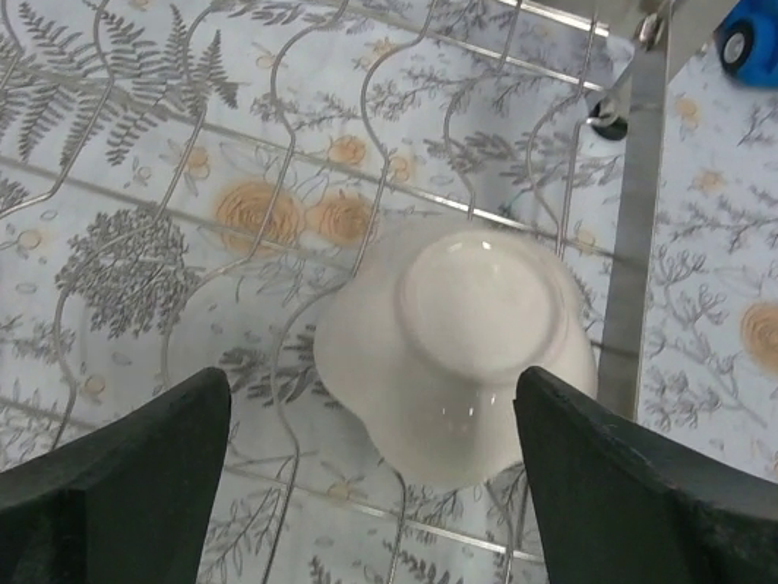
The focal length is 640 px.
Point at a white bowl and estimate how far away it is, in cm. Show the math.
Location: (452, 312)
Opposite edges: (362, 420), (558, 260)
Size in the image = √((558 - 362)² + (420 - 260)²) = 253 px
True size ≈ 7.6 cm
Distance = focal length · true size / size in the image = 640 · 7.6 / 253 = 19.2 cm
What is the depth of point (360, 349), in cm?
19.3
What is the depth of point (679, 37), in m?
0.272
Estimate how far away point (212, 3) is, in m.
0.332
